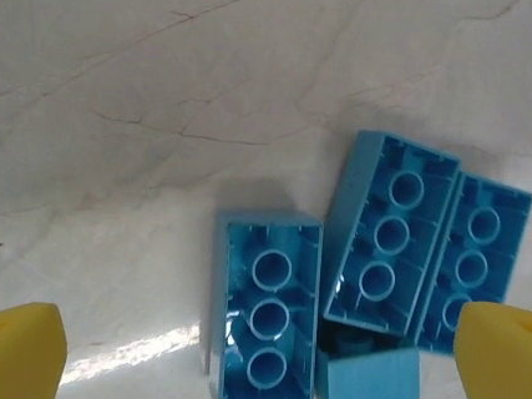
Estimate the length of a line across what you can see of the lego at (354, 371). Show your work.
Physical size ~ 3.4 cm
Endpoints: (317, 371), (419, 371)
Size in the image = 419 - 317 = 102 px
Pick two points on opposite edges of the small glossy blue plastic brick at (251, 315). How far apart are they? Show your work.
Physical size ~ 3.3 cm
Endpoints: (213, 314), (315, 318)
Size in the image = sqrt((315 - 213)**2 + (318 - 314)**2) = 102 px
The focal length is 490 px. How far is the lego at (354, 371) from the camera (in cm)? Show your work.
Depth = focal length * physical size / size in the image = 490 * 3.4 / 102 = 16.3 cm
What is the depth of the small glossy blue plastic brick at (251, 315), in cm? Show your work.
Depth = focal length * physical size / size in the image = 490 * 3.3 / 102 = 15.9 cm
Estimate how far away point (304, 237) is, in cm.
15.7
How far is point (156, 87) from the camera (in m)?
0.164
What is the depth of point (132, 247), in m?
0.165
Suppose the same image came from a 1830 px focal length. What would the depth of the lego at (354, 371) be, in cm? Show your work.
Depth = focal length * physical size / size in the image = 1830 * 3.4 / 102 = 61.0 cm
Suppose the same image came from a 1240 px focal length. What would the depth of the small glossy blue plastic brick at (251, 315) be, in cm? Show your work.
Depth = focal length * physical size / size in the image = 1240 * 3.3 / 102 = 40.1 cm
